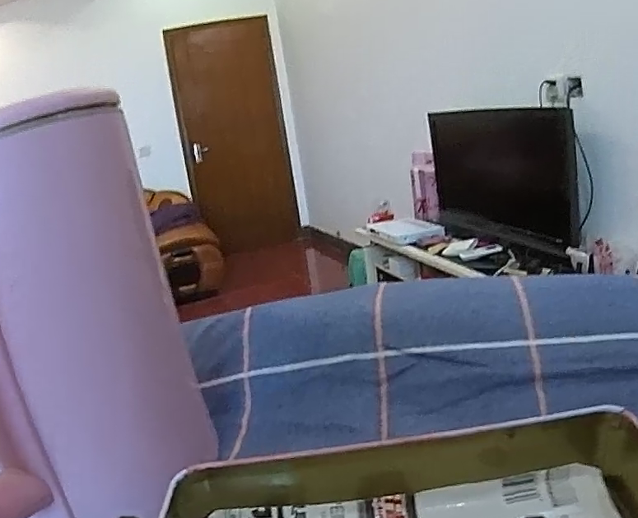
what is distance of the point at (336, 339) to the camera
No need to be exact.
roughly 0.3 meters
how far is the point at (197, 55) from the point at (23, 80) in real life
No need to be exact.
roughly 1.4 meters
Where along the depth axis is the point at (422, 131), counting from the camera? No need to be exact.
roughly 2.4 meters
